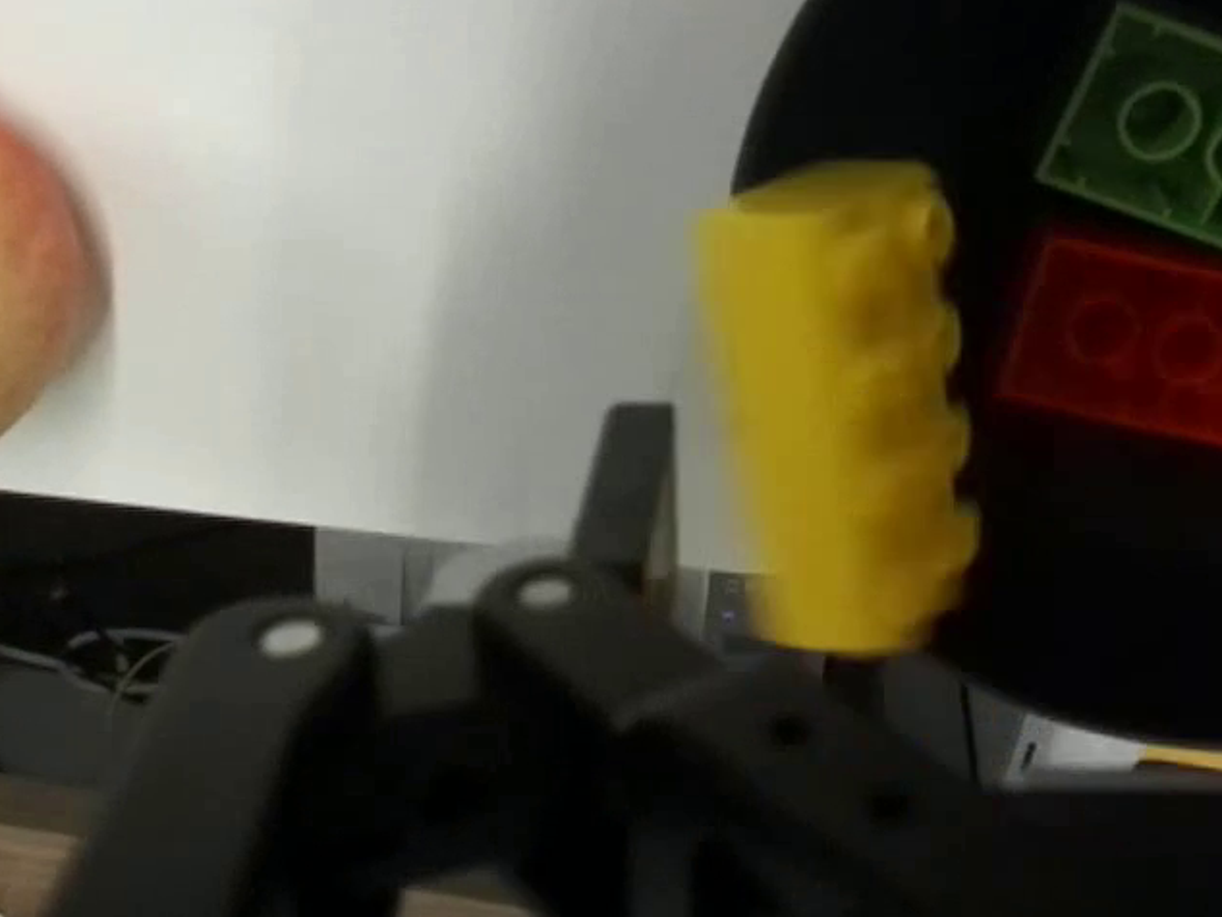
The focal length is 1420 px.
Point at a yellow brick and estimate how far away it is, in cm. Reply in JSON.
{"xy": [823, 250], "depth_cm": 18.8}
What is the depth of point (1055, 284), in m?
0.25
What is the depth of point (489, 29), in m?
0.25
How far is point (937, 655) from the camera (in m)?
0.23
